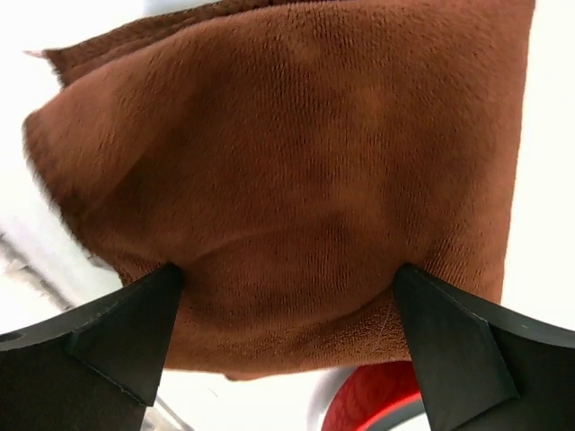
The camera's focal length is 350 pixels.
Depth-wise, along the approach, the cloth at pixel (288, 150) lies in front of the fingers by 0.7 centimetres.
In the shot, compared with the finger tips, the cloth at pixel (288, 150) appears higher.
